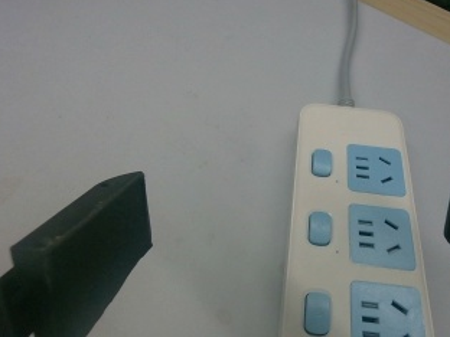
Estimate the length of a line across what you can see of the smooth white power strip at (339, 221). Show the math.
Physical size: about 6.9 cm
Edge pixels: (292, 221), (416, 221)
Apparent size = 416 - 292 = 124 px
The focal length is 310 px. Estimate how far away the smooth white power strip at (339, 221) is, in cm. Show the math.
Distance = focal length * physical size / apparent size = 310 * 6.9 / 124 = 17.2 cm
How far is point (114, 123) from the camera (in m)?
0.240
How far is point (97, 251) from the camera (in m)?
0.070
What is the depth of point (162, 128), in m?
0.238
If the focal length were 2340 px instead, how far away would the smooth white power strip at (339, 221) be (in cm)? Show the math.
Distance = focal length * physical size / apparent size = 2340 * 6.9 / 124 = 130.2 cm
